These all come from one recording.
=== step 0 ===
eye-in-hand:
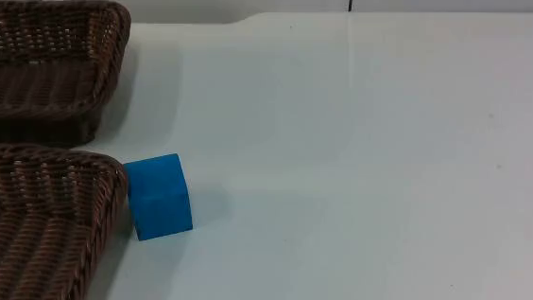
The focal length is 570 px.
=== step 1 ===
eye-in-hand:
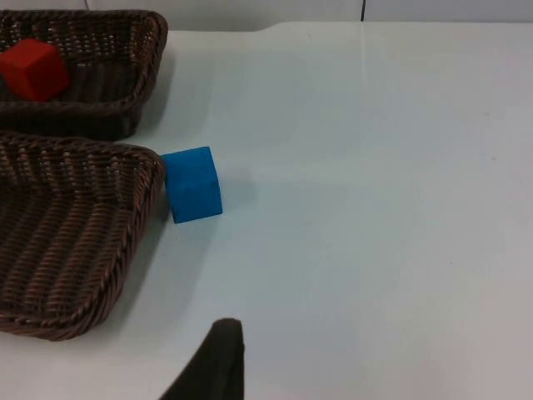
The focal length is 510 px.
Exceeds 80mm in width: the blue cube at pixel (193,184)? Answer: nope
